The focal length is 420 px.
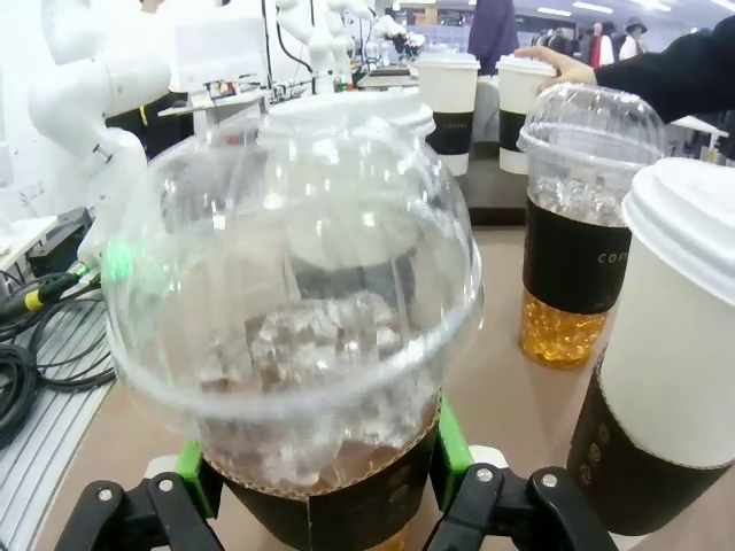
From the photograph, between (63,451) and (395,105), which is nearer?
(395,105)

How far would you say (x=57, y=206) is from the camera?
2.419m

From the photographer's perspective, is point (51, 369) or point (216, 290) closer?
point (216, 290)

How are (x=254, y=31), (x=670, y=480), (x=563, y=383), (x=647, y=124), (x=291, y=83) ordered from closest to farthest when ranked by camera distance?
(x=670, y=480)
(x=647, y=124)
(x=563, y=383)
(x=254, y=31)
(x=291, y=83)

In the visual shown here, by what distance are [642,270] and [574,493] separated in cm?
6.3

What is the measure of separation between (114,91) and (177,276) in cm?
62.1

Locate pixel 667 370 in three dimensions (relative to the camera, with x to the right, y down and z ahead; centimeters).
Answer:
(8.3, 2.3, 9.3)

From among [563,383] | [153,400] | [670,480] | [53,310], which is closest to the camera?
[153,400]

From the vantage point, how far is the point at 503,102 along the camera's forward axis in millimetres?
529

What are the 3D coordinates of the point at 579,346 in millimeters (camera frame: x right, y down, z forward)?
(137, 39, 245)

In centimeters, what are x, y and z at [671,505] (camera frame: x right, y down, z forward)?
(11.3, 8.2, 10.9)

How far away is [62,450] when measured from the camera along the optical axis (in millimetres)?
362

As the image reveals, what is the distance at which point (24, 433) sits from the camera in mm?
374

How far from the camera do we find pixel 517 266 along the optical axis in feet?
1.221

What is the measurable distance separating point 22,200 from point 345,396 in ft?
10.474

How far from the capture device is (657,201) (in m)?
0.090

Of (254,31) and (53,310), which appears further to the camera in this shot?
(254,31)

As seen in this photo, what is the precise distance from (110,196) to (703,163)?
27.74 inches

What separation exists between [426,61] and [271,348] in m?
0.523

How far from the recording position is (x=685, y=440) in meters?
0.093

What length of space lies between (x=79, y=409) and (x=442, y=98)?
24.21 inches

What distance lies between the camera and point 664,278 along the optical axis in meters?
0.087

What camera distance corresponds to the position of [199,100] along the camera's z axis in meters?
1.929
